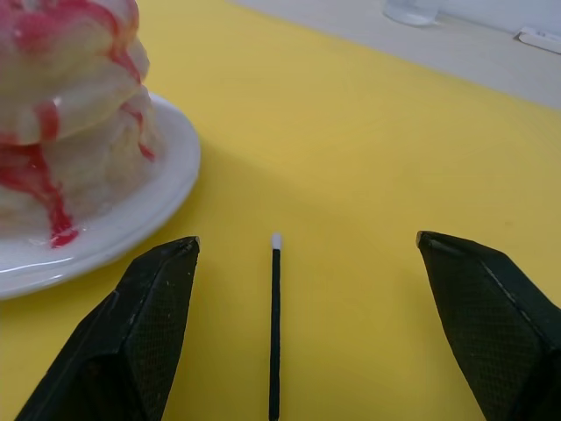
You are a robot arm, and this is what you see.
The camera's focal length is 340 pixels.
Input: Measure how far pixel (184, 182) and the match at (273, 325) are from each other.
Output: 6.0 centimetres
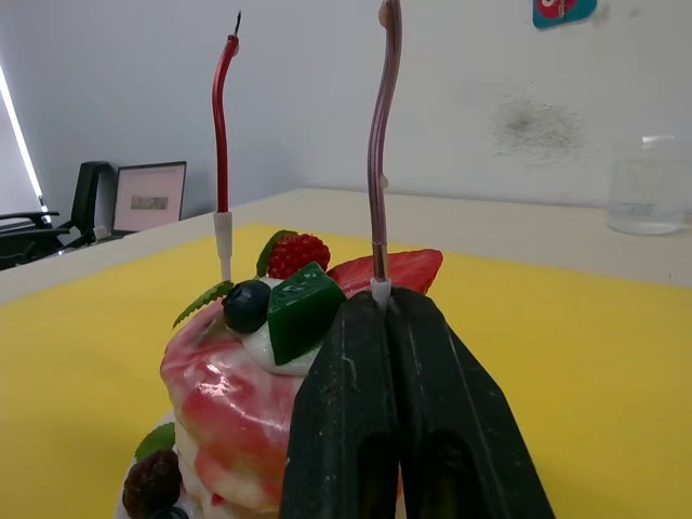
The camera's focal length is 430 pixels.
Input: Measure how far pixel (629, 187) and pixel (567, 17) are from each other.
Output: 24.1 centimetres
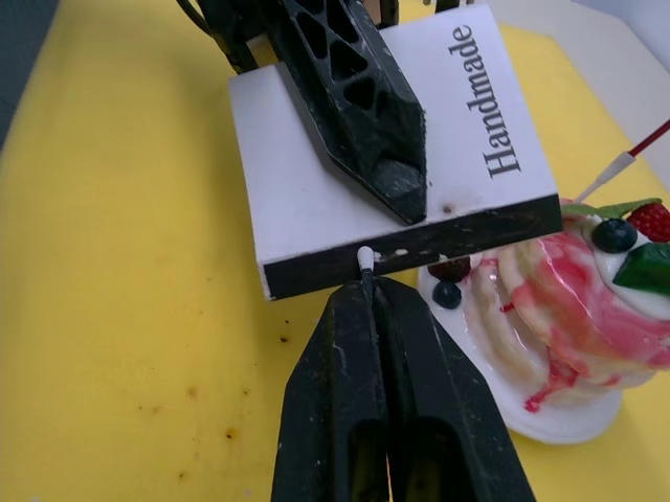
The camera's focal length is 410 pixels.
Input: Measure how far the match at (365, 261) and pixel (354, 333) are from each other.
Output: 3.6 centimetres
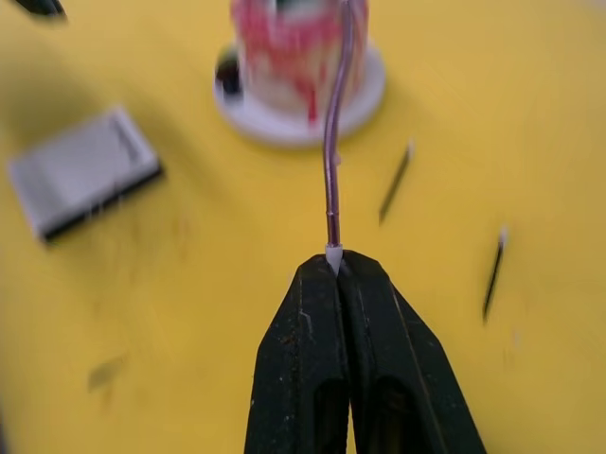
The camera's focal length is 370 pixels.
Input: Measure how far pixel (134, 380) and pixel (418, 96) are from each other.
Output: 25.0 centimetres
